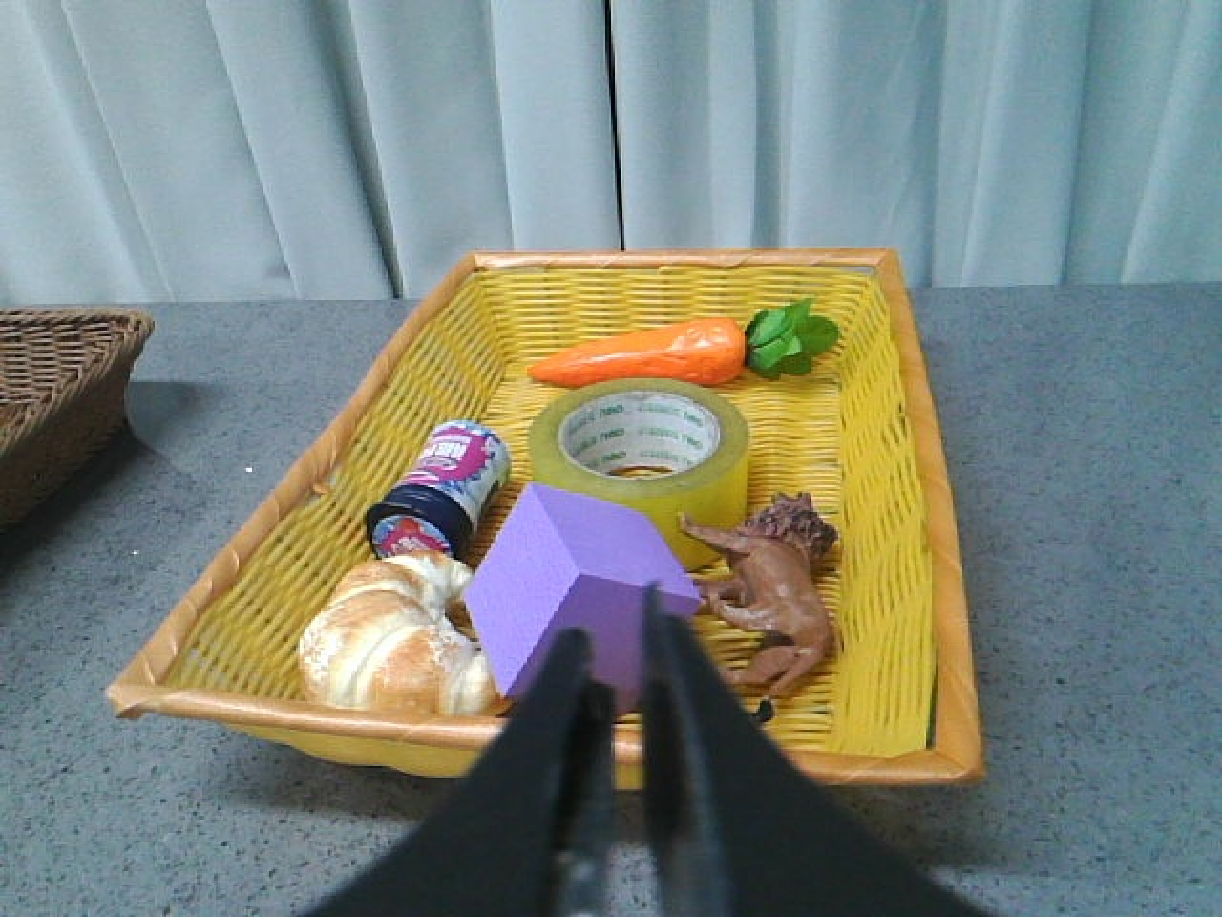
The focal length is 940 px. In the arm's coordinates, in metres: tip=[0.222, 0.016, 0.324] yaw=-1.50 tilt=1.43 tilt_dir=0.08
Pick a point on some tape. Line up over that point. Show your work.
Tape: pixel (640, 449)
Going straight down, the gripper lands: below the picture
Offset right in the picture ≈ 0.000 m
Offset up in the picture ≈ 0.364 m
Picture right, in the arm's axes = (cos(yaw), sin(yaw)) = (cos(-1.50), sin(-1.50)) = (0.071, -0.997)
Picture up, in the arm's axes = (-sin(yaw), cos(yaw)) = (0.997, 0.071)
Move = offset right * picture right + offset up * picture up = 0.000 * (0.071, -0.997) + 0.364 * (0.997, 0.071) = (0.363, 0.026) m
Goal = tip + move = (0.222, 0.016) + (0.363, 0.026) = (0.585, 0.042) m
Length of the move = sqrt(0.363^2 + 0.026^2) = 0.364 m
Lined up before moving (within 0.02 m)? 0.364 >= 0.02, so no
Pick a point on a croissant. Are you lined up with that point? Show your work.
Croissant: pixel (392, 640)
Going straight down, the gripper lands: below the picture
Offset right in the picture ≈ -0.097 m
Offset up in the picture ≈ 0.186 m
Picture right, in the arm's axes = (cos(yaw), sin(yaw)) = (cos(-1.50), sin(-1.50)) = (0.071, -0.997)
Picture up, in the arm's axes = (-sin(yaw), cos(yaw)) = (0.997, 0.071)
Move = offset right * picture right + offset up * picture up = -0.097 * (0.071, -0.997) + 0.186 * (0.997, 0.071) = (0.179, 0.110) m
Goal = tip + move = (0.222, 0.016) + (0.179, 0.110) = (0.401, 0.126) m
Length of the move = sqrt(0.179^2 + 0.110^2) = 0.210 m
Lined up (within 0.02 m)? 0.210 >= 0.02, so no
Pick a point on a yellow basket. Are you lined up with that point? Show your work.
Yellow basket: pixel (930, 572)
Going straight down, the gripper lands: below the picture
Offset right in the picture ≈ 0.105 m
Offset up in the picture ≈ 0.199 m
Picture right, in the arm's axes = (cos(yaw), sin(yaw)) = (cos(-1.50), sin(-1.50)) = (0.071, -0.997)
Picture up, in the arm's axes = (-sin(yaw), cos(yaw)) = (0.997, 0.071)
Move = offset right * picture right + offset up * picture up = 0.105 * (0.071, -0.997) + 0.199 * (0.997, 0.071) = (0.206, -0.091) m
Goal = tip + move = (0.222, 0.016) + (0.206, -0.091) = (0.428, -0.075) m
Length of the move = sqrt(0.206^2 + (-0.091)^2) = 0.225 m
Lined up (within 0.02 m)? 0.225 >= 0.02, so no
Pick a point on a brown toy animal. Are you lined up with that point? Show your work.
Brown toy animal: pixel (776, 585)
Going straight down, the gripper lands: below the picture
Offset right in the picture ≈ 0.052 m
Offset up in the picture ≈ 0.228 m
Picture right, in the arm's axes = (cos(yaw), sin(yaw)) = (cos(-1.50), sin(-1.50)) = (0.071, -0.997)
Picture up, in the arm's axes = (-sin(yaw), cos(yaw)) = (0.997, 0.071)
Move = offset right * picture right + offset up * picture up = 0.052 * (0.071, -0.997) + 0.228 * (0.997, 0.071) = (0.231, -0.036) m
Goal = tip + move = (0.222, 0.016) + (0.231, -0.036) = (0.453, -0.020) m
Length of the move = sqrt(0.231^2 + (-0.036)^2) = 0.234 m
Lined up (within 0.02 m)? 0.234 >= 0.02, so no
